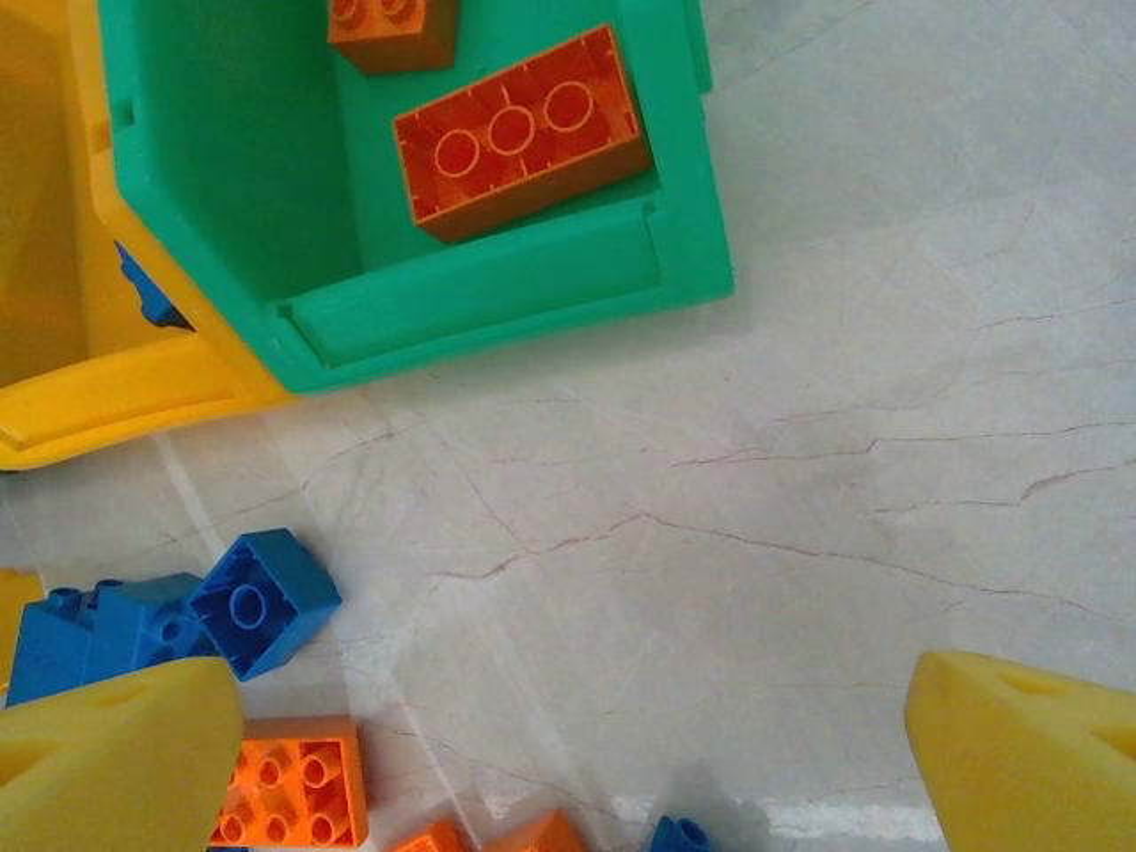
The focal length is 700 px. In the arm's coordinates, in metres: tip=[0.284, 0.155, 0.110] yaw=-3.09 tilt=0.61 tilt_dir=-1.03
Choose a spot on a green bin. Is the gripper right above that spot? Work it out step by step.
Green bin: pixel (515, 284)
Where the gripper would land: (685, 585)
Offset right in the image ≈ -0.031 m
Offset up in the image ≈ 0.073 m
Image right, in the arm's axes = (cos(yaw), sin(yaw)) = (cos(-3.09), sin(-3.09)) = (-0.999, -0.052)
Image up, in the arm's axes = (-sin(yaw), cos(yaw)) = (0.052, -0.999)
Move = offset right × image right + offset up × image up = -0.031 × (-0.999, -0.052) + 0.073 × (0.052, -0.999) = (0.035, -0.071) m
New position = tip + move = (0.284, 0.155) + (0.035, -0.071) = (0.319, 0.084) m
Distance to move = √(0.035² + (-0.071)²) = 0.079 m
Lined up (within 0.02 m)? 0.079 ≥ 0.02, so no
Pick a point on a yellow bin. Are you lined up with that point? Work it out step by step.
Yellow bin: pixel (107, 398)
Where the gripper would land: (685, 585)
Offset right in the image ≈ -0.163 m
Offset up in the image ≈ 0.052 m
Image right, in the arm's axes = (cos(yaw), sin(yaw)) = (cos(-3.09), sin(-3.09)) = (-0.999, -0.052)
Image up, in the arm's axes = (-sin(yaw), cos(yaw)) = (0.052, -0.999)
Move = offset right × image right + offset up × image up = -0.163 × (-0.999, -0.052) + 0.052 × (0.052, -0.999) = (0.166, -0.043) m
New position = tip + move = (0.284, 0.155) + (0.166, -0.043) = (0.450, 0.112) m
Distance to move = √(0.166² + (-0.043)²) = 0.171 m
Lined up (within 0.02 m)? 0.171 ≥ 0.02, so no
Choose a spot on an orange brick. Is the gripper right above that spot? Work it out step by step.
Orange brick: pixel (391, 29)
Where the gripper would land: (685, 585)
Offset right in the image ≈ -0.075 m
Offset up in the image ≈ 0.155 m
Image right, in the arm's axes = (cos(yaw), sin(yaw)) = (cos(-3.09), sin(-3.09)) = (-0.999, -0.052)
Image up, in the arm's axes = (-sin(yaw), cos(yaw)) = (0.052, -0.999)
Move = offset right × image right + offset up × image up = -0.075 × (-0.999, -0.052) + 0.155 × (0.052, -0.999) = (0.083, -0.151) m
New position = tip + move = (0.284, 0.155) + (0.083, -0.151) = (0.367, 0.004) m
Distance to move = √(0.083² + (-0.151)²) = 0.172 m
Lined up (within 0.02 m)? 0.172 ≥ 0.02, so no
